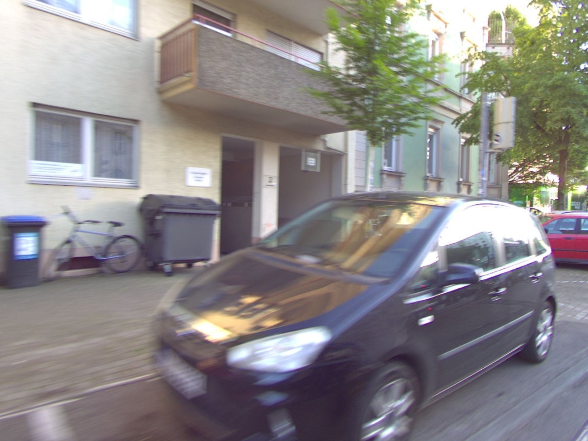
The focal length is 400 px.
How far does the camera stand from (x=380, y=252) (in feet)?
13.3

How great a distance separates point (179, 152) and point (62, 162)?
223 centimetres

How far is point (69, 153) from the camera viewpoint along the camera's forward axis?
7.21 meters

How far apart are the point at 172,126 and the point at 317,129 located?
4250 mm

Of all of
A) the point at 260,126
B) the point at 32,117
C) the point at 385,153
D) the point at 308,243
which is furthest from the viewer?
the point at 385,153

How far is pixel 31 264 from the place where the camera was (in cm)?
595

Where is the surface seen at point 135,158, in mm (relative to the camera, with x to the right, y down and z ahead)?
(-3135, -1179, 7857)

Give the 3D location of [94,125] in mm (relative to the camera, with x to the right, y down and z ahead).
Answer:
(-3804, -1749, 7506)

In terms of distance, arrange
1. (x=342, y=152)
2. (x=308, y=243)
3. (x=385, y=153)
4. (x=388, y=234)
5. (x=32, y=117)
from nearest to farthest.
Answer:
(x=308, y=243)
(x=388, y=234)
(x=32, y=117)
(x=342, y=152)
(x=385, y=153)

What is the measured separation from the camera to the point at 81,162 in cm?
713

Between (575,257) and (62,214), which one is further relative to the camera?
(575,257)

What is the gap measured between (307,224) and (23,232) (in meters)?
4.74

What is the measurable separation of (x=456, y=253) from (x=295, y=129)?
26.1 feet

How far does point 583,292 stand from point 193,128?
8.18m

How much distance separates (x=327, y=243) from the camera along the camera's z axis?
391 cm

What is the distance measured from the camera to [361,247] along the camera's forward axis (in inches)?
172

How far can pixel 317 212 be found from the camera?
3813mm

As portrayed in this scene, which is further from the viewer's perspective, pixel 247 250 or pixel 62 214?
pixel 62 214

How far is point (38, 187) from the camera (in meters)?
6.56

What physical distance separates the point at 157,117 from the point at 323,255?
549cm

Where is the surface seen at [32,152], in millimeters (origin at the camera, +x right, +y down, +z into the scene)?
(-4462, -1112, 6717)

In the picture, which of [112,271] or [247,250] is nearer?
[247,250]

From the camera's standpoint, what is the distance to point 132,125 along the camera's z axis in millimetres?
7977
